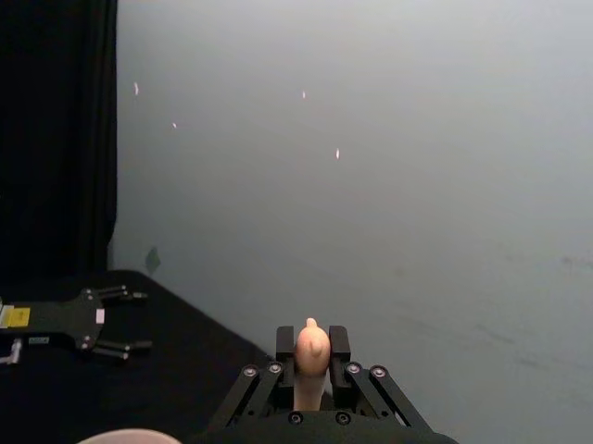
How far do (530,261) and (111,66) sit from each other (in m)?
1.008

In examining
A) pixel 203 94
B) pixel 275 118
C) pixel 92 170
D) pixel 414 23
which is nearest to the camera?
pixel 414 23

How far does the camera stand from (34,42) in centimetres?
82.7

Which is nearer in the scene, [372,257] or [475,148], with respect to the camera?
[475,148]

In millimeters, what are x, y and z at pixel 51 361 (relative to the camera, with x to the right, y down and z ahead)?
(-356, 204, 529)

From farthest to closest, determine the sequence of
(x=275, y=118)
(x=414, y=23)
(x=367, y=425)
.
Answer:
(x=275, y=118) → (x=414, y=23) → (x=367, y=425)

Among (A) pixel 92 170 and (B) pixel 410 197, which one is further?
(A) pixel 92 170

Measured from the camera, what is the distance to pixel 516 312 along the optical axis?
0.396 m

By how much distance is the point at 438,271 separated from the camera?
0.449 metres

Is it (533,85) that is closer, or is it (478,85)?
(533,85)

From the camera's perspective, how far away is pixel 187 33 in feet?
2.456

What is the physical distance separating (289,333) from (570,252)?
34.9cm

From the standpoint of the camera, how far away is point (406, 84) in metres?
0.462

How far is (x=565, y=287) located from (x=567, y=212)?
0.076 meters

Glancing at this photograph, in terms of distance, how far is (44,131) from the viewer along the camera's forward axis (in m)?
0.872

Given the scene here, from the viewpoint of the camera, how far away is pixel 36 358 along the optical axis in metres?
0.531

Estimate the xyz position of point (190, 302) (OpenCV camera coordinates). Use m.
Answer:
(-0.226, 0.176, 0.790)

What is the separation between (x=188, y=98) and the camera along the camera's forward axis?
756 mm

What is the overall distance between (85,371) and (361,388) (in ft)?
1.742

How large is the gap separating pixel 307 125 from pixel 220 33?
0.938 feet

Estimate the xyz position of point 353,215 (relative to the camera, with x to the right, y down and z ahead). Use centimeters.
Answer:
(8.4, -0.9, 52.3)

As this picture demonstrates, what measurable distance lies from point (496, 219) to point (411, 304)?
149 mm

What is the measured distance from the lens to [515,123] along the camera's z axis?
38.7 cm
